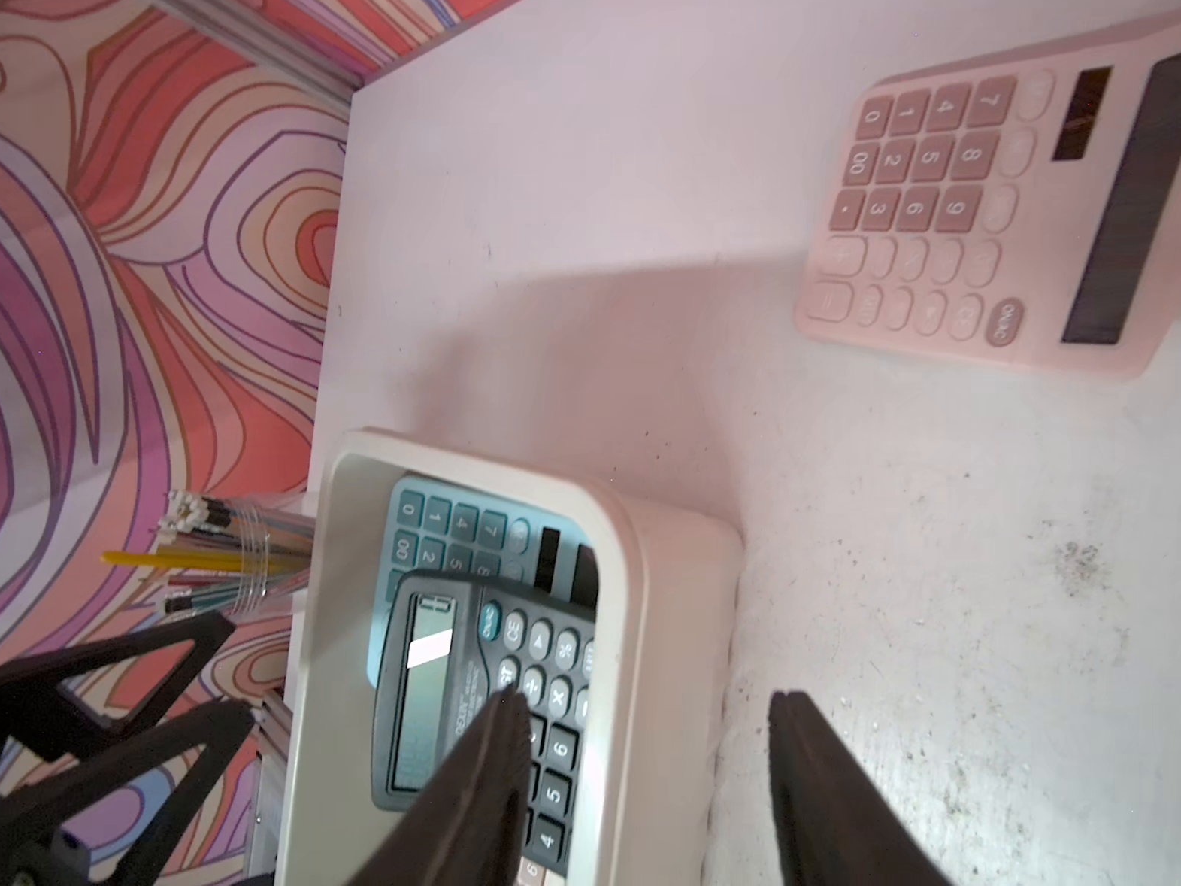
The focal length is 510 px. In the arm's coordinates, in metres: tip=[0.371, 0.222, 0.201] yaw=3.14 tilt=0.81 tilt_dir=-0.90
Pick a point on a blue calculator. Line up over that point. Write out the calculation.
Blue calculator: at (458, 530)
Going straight down, the gripper lands at: (871, 590)
Gap right in the picture ≈ -0.199 m
Gap up in the picture ≈ 0.026 m
Picture right, in the arm's axes = (cos(yaw), sin(yaw)) = (cos(3.14), sin(3.14)) = (-1.000, 0.002)
Picture up, in the arm's axes = (-sin(yaw), cos(yaw)) = (-0.002, -1.000)
Move = gap right · picture right + gap up · picture up = -0.199 · (-1.000, 0.002) + 0.026 · (-0.002, -1.000) = (0.199, -0.026) m
New position = tip + move = (0.371, 0.222) + (0.199, -0.026) = (0.570, 0.196) m
Distance to move = √(0.199² + (-0.026)²) = 0.201 m
Lined up before moving (within 0.02 m)? 0.201 ≥ 0.02, so no
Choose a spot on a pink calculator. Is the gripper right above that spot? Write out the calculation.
Pink calculator: at (1030, 188)
Going straight down, the gripper lands at: (871, 590)
Gap right in the picture ≈ 0.076 m
Gap up in the picture ≈ 0.158 m
Picture right, in the arm's axes = (cos(yaw), sin(yaw)) = (cos(3.14), sin(3.14)) = (-1.000, 0.002)
Picture up, in the arm's axes = (-sin(yaw), cos(yaw)) = (-0.002, -1.000)
Move = gap right · picture right + gap up · picture up = 0.076 · (-1.000, 0.002) + 0.158 · (-0.002, -1.000) = (-0.076, -0.158) m
New position = tip + move = (0.371, 0.222) + (-0.076, -0.158) = (0.295, 0.064) m
Distance to move = √((-0.076)² + (-0.158)²) = 0.175 m
Lined up (within 0.02 m)? 0.175 ≥ 0.02, so no
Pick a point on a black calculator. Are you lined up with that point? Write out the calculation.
Black calculator: at (479, 633)
Going straight down, the gripper lands at: (871, 590)
Gap right in the picture ≈ -0.163 m
Gap up in the picture ≈ -0.020 m
Picture right, in the arm's axes = (cos(yaw), sin(yaw)) = (cos(3.14), sin(3.14)) = (-1.000, 0.002)
Picture up, in the arm's axes = (-sin(yaw), cos(yaw)) = (-0.002, -1.000)
Move = gap right · picture right + gap up · picture up = -0.163 · (-1.000, 0.002) + (-0.020) · (-0.002, -1.000) = (0.163, 0.020) m
New position = tip + move = (0.371, 0.222) + (0.163, 0.020) = (0.534, 0.242) m
Distance to move = √(0.163² + 0.020²) = 0.164 m
Lined up (within 0.02 m)? 0.164 ≥ 0.02, so no
